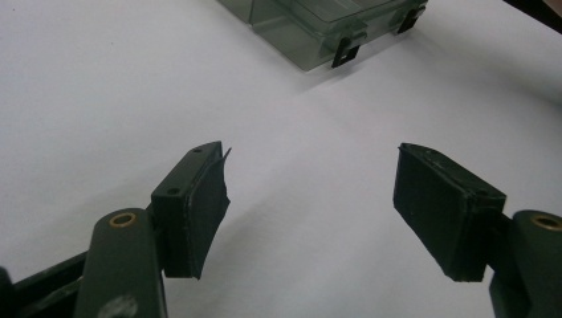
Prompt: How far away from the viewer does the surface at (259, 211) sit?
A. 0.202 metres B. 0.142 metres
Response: B. 0.142 metres

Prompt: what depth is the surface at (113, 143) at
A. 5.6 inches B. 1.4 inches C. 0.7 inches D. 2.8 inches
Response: A. 5.6 inches

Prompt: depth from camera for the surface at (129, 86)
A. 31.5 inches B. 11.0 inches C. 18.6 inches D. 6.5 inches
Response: D. 6.5 inches

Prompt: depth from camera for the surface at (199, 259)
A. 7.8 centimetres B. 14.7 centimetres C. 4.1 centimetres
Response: A. 7.8 centimetres

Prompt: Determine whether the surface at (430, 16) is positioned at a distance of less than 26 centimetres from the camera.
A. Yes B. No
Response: B. No

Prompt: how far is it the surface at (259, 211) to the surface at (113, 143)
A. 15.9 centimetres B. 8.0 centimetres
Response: B. 8.0 centimetres

